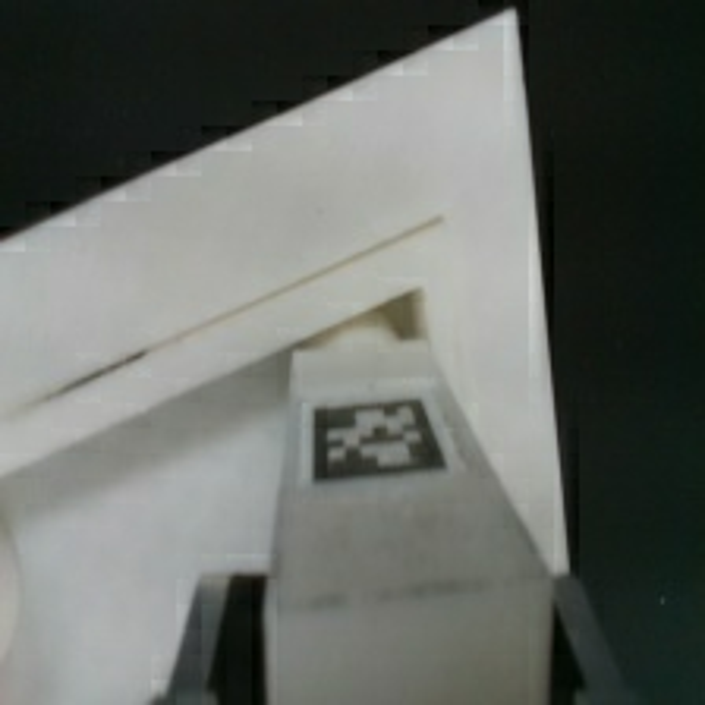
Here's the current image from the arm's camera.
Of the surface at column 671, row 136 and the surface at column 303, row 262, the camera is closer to the surface at column 303, row 262.
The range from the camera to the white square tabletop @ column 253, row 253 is 4.3 inches.
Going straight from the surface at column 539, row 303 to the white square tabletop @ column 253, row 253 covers 2.5 inches.
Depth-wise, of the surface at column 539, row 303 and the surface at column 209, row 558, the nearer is the surface at column 539, row 303.
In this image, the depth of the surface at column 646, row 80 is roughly 5.4 inches.
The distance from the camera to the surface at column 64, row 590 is 5.8 inches.
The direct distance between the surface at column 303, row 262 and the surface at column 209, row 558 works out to 2.7 inches.
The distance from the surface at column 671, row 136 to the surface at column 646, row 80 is 0.5 inches.
